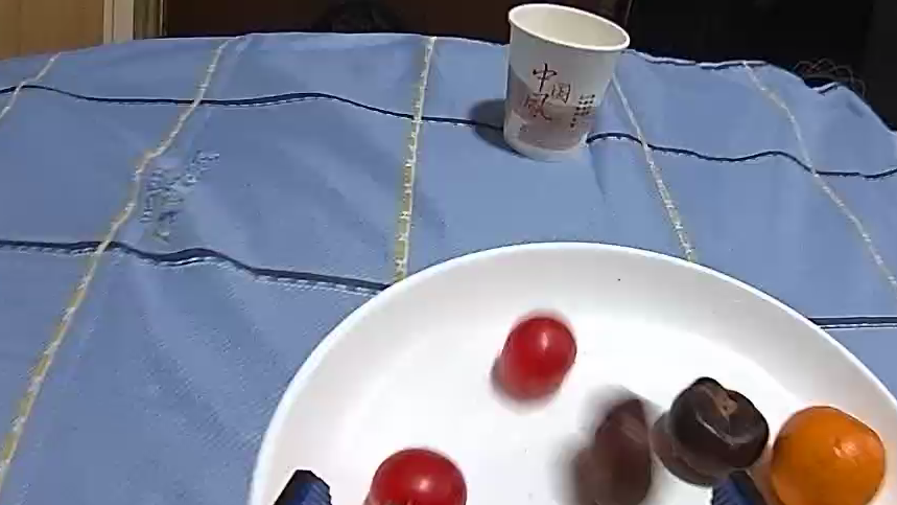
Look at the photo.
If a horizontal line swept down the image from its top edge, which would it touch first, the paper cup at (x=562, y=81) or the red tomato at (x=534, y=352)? the paper cup
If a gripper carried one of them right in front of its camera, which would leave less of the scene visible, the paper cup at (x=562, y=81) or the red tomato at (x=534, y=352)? the paper cup
